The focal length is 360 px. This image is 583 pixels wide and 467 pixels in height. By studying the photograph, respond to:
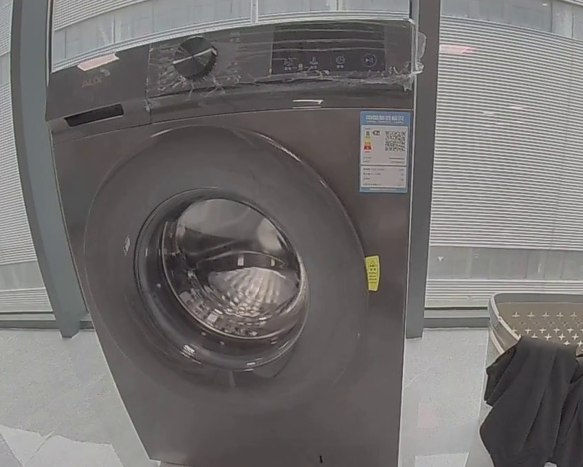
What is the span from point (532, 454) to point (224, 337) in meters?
0.607

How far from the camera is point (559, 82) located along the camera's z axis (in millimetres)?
1050

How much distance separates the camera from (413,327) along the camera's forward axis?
120.1 centimetres

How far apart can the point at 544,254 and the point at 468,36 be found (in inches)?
34.56

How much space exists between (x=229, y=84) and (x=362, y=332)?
1.365 feet

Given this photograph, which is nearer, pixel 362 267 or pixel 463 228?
pixel 362 267

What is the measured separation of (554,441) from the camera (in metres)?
0.454

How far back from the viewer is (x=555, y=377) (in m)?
0.463

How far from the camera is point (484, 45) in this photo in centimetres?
108.7

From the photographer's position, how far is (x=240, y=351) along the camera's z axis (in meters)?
0.622

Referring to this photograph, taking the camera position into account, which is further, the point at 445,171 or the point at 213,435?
the point at 445,171

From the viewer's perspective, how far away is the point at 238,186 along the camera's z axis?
1.732 feet

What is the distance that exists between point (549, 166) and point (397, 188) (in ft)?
3.399

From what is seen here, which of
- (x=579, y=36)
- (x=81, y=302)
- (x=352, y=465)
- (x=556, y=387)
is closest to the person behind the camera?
(x=556, y=387)

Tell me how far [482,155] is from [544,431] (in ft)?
3.244

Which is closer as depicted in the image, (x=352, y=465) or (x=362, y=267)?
(x=362, y=267)

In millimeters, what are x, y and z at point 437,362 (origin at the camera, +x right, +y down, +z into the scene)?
(466, 416, 1044)

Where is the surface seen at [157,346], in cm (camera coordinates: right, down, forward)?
(-24.4, 19.0, 62.0)

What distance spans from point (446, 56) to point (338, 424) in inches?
46.76

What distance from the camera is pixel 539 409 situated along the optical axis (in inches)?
18.27

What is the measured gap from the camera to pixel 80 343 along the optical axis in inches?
56.62

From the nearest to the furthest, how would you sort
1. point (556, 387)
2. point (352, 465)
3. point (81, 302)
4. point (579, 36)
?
point (556, 387) < point (352, 465) < point (579, 36) < point (81, 302)

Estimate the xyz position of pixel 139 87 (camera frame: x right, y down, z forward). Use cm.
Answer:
(-22.9, -21.8, 52.8)
